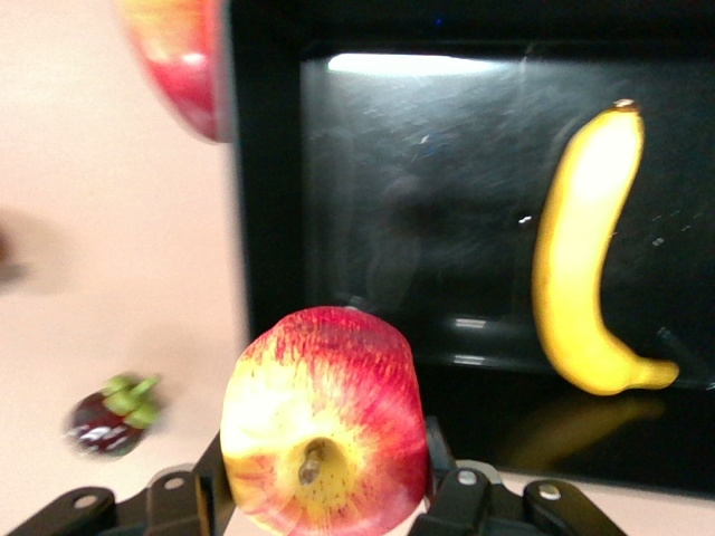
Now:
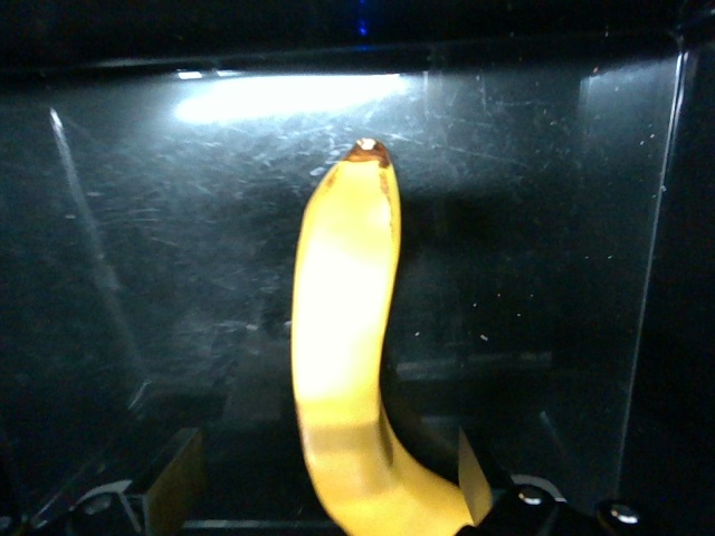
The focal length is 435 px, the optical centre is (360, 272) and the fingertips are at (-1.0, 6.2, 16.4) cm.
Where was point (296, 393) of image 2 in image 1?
[550, 261]
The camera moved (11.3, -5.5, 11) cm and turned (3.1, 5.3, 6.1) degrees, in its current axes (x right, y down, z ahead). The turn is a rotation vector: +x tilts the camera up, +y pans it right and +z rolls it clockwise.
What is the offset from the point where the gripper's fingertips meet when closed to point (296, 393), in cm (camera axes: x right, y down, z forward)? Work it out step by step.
Match in image 1: (550, 261)
Lens distortion: small
Corrected for the turn = (550, 261) rotated by (-3.1, -5.3, -6.1) degrees = (503, 267)
Parallax in x = 503 - 296 = 207 px
Pixels from centre = 503 - 360 = 143 px
Depth = (focal length · move right - pixels from centre · move ahead) / parallax = (435 · 11.3 - 143 · 11) / 207 = (4915.5 - 1573) / 207 = 3342.5 / 207 = 16.1 cm
Right of the camera = (x - centre x) · depth / focal length = (296 - 360) · 16.1 / 435 = -2.4 cm
Down from the camera = (y - centre y) · depth / focal length = (393 - 272) · 16.1 / 435 = 4.5 cm
Offset = (right, down, depth) - fingertips = (-2.4, 4.5, 16.1) - (-1.0, 6.2, 16.4) = (-1.4, -1.7, -0.3) cm
Would the fingertips close on that exact spot? maybe
